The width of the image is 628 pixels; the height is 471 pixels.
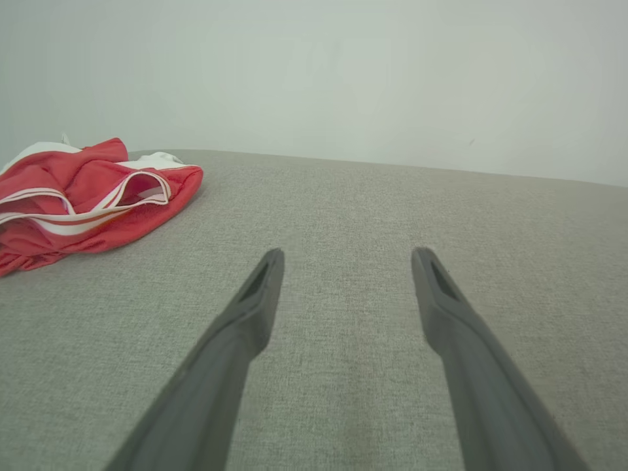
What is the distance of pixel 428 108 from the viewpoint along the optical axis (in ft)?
1.890

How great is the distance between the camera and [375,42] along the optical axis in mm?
531

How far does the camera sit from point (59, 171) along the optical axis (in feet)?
0.928

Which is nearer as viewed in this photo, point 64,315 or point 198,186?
point 64,315

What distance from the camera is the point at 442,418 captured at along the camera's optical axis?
0.161 meters

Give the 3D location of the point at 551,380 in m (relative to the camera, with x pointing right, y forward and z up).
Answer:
(0.146, 0.174, -0.089)

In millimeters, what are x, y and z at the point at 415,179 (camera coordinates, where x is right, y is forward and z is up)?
(132, 403, 73)

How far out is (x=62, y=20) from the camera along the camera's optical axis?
0.559m

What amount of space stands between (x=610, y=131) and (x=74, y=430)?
862 mm

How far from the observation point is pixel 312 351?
0.632 ft

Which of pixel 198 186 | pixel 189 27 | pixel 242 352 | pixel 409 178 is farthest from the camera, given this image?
pixel 189 27

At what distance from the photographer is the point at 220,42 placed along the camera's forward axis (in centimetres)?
55.7

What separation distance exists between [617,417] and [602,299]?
10.0 centimetres

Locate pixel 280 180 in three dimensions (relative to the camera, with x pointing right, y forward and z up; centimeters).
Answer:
(-3.8, 38.1, 6.5)

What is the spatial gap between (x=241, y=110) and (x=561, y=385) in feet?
2.023

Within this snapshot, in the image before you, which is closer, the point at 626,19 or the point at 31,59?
the point at 626,19

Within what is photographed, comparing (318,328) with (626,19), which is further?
(626,19)

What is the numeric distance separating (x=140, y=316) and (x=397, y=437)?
6.92 inches

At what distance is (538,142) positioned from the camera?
1.916 feet

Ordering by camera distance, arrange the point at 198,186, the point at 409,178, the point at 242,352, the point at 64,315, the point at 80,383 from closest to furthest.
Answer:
the point at 242,352, the point at 80,383, the point at 64,315, the point at 198,186, the point at 409,178

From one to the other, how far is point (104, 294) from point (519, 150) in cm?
70.0

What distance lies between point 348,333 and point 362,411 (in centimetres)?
4.9

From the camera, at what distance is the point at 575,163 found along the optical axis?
59.4cm
